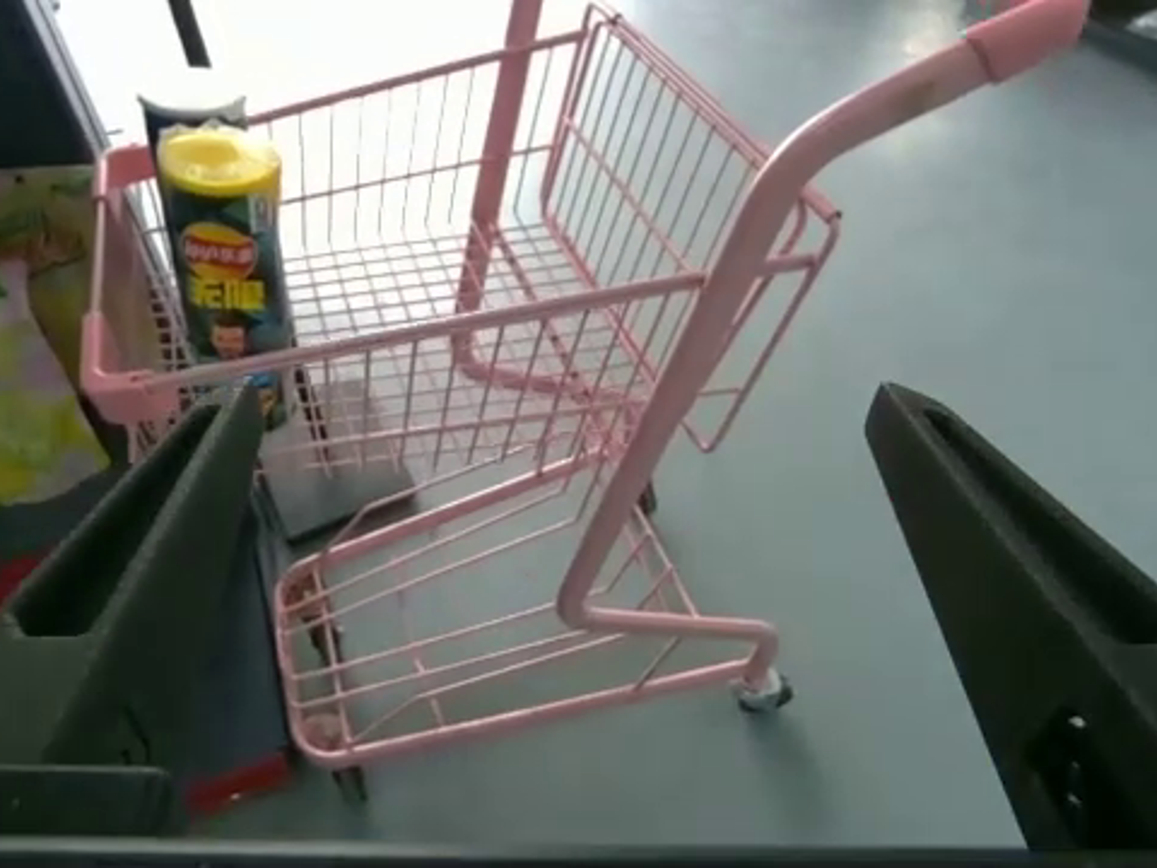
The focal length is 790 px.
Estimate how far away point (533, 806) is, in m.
1.017
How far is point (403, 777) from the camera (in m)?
1.029
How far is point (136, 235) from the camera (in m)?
0.657
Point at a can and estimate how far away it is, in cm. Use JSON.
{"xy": [218, 165], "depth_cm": 44.1}
